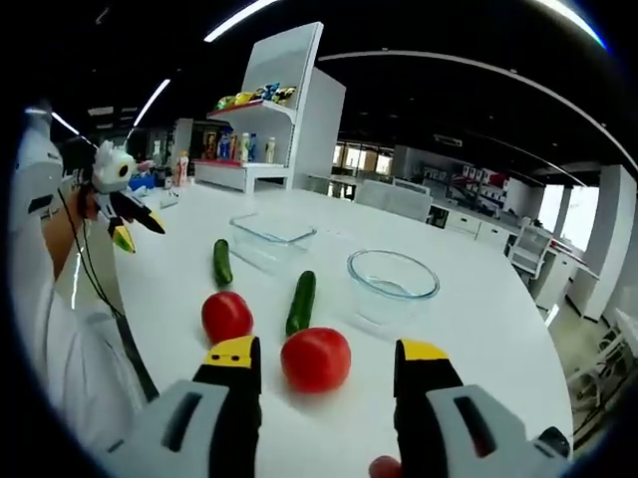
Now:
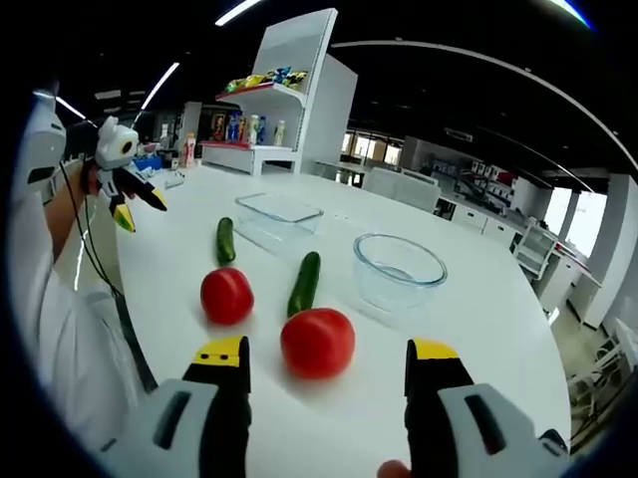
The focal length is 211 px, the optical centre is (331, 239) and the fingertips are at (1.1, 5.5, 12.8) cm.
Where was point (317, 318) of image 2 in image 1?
[314, 337]
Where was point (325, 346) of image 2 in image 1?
[322, 362]
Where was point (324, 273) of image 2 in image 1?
[319, 291]
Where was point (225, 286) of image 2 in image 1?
[225, 309]
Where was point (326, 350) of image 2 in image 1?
[323, 366]
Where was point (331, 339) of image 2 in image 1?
[328, 355]
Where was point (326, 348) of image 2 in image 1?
[323, 364]
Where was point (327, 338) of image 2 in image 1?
[324, 355]
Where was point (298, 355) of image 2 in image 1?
[297, 371]
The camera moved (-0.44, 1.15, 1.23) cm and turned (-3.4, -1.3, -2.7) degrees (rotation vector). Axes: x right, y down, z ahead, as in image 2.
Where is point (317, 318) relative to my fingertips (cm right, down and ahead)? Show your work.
Same point in image 1: (314, 337)
Lens distortion: small
Without the rotation = (314, 337) rotated by (3.4, 1.3, 2.7) degrees = (315, 321)
Parallax in y = 321 − 318 = 3 px, too small to triangulate
Depth by eye ≈ 18.2 cm
Right of the camera ≈ -1.2 cm
Down from the camera ≈ 7.2 cm
From the fingertips = (right, down, depth) − fingertips = (-1.2, 7.2, 18.2) − (1.1, 5.5, 12.8) = (-2.3, 1.7, 5.4) cm
Between the fingers? no
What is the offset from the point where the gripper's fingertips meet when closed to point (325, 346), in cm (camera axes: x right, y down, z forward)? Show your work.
Same point in image 1: (322, 362)
Lens distortion: too large to triangulate
Depth by eye ≈ 16.4 cm
Right of the camera ≈ -0.5 cm
Down from the camera ≈ 9.2 cm
From the fingertips = (right, down, depth) − fingertips = (-0.5, 9.2, 16.4) − (1.1, 5.5, 12.8) = (-1.6, 3.7, 3.6) cm
Between the fingers? no
